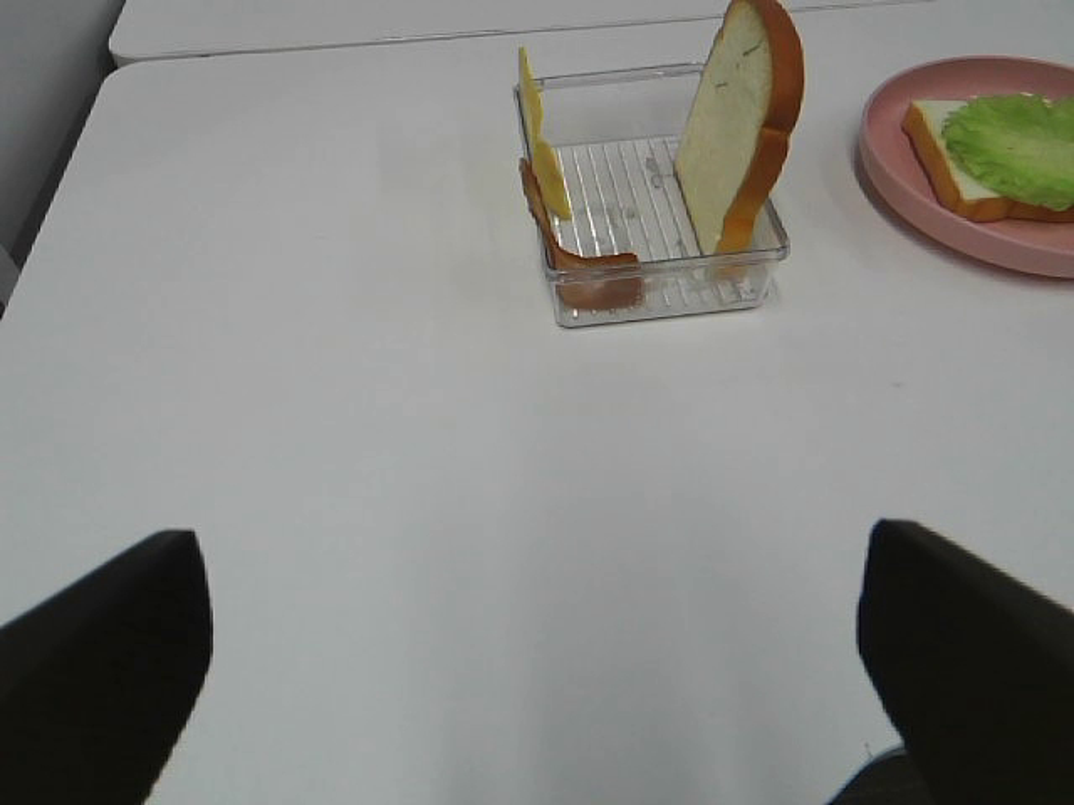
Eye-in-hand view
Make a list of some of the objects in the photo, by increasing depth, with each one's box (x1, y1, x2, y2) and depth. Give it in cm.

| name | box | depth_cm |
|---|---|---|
| bread slice | [675, 0, 804, 253] | 46.3 |
| green lettuce | [943, 94, 1074, 211] | 51.6 |
| yellow cheese slice | [519, 47, 572, 220] | 54.0 |
| bread slice | [903, 99, 1074, 223] | 55.5 |
| pink plate | [859, 57, 1074, 278] | 55.5 |
| clear plastic basket | [537, 64, 789, 327] | 59.3 |

